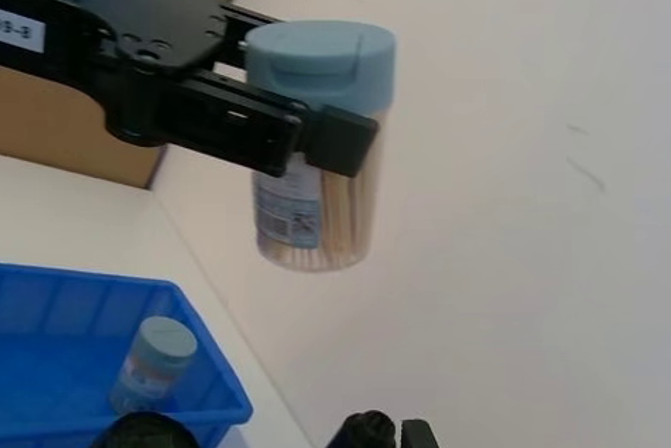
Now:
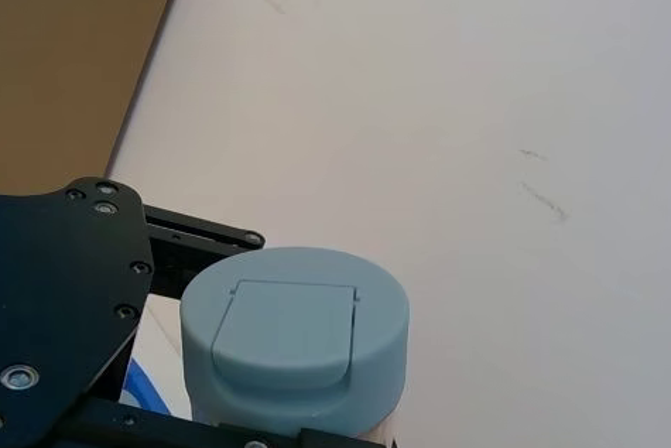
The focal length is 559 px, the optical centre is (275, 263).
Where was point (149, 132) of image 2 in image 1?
hidden
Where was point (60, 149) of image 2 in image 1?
hidden
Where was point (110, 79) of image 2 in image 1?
hidden
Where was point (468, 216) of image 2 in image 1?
[511, 184]
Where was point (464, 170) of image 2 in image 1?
[510, 141]
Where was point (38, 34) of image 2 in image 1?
hidden
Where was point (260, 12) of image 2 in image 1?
out of view
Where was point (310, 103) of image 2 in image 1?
hidden
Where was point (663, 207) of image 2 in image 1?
out of view
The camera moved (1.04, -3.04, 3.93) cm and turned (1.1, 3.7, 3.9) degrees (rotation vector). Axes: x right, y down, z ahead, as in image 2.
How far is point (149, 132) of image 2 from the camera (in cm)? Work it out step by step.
Match in image 1: hidden, so can't triangulate
Estimated depth ≈ 75.2 cm
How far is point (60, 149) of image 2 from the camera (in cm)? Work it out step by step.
Match in image 1: hidden, so can't triangulate
Estimated depth ≈ 73.5 cm
